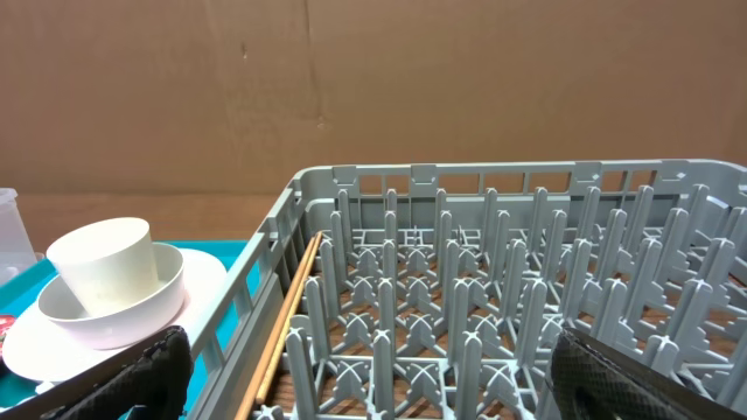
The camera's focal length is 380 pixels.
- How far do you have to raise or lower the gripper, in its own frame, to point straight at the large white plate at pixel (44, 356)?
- 17.5 cm down
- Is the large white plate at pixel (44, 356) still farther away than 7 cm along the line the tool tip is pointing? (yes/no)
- yes
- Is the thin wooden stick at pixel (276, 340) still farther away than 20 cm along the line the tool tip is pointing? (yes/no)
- no
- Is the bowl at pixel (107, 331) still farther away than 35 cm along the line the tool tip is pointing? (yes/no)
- no
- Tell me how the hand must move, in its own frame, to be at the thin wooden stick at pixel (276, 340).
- 7.8 cm to the left; 15.5 cm down; 16.4 cm forward
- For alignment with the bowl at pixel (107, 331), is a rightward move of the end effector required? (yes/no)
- no
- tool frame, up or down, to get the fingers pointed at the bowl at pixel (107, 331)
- down
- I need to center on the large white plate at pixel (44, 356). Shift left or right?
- left
